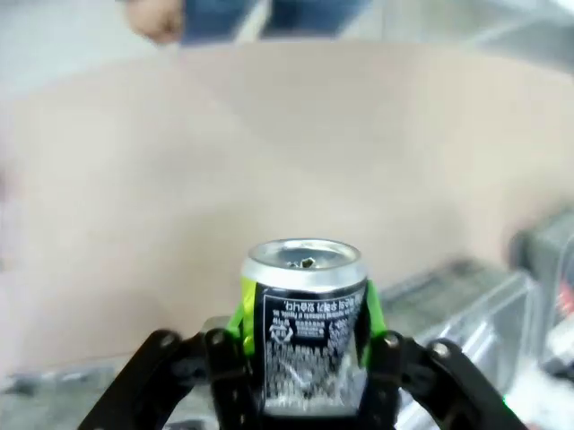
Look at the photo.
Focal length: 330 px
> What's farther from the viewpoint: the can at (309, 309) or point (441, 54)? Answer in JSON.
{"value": "point (441, 54)"}
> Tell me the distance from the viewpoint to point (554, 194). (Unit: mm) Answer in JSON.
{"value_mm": 453}
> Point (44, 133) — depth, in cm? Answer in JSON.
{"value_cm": 26}
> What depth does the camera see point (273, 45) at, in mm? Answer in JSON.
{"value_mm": 313}
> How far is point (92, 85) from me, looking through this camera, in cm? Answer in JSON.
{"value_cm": 27}
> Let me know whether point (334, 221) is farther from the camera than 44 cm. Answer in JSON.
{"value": false}
